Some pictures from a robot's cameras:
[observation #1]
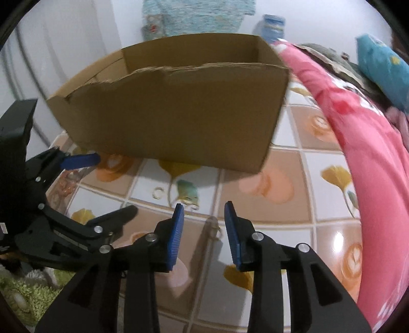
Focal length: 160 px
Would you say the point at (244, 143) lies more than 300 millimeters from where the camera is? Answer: no
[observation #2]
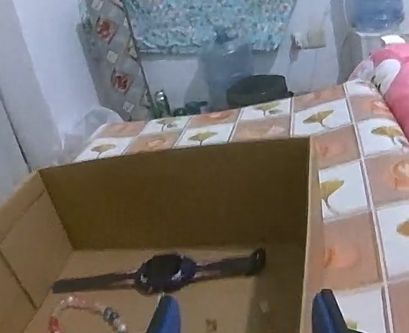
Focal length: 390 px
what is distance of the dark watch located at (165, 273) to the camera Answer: approx. 362 millimeters
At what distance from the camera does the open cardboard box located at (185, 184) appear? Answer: approx. 376 millimeters
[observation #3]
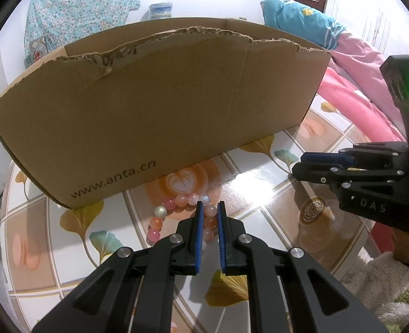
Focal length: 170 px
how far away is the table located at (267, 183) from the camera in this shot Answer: approx. 147 millimeters
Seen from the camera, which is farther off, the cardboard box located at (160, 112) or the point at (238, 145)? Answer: the point at (238, 145)
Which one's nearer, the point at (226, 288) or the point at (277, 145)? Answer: the point at (226, 288)
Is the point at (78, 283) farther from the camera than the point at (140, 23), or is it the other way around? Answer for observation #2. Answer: the point at (140, 23)
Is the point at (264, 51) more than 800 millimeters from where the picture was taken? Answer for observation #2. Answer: yes
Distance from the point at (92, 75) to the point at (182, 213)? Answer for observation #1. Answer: approx. 298 millimeters
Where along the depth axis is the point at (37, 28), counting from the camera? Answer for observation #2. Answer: approx. 1699 millimeters
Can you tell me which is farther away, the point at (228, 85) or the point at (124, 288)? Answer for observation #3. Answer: the point at (228, 85)
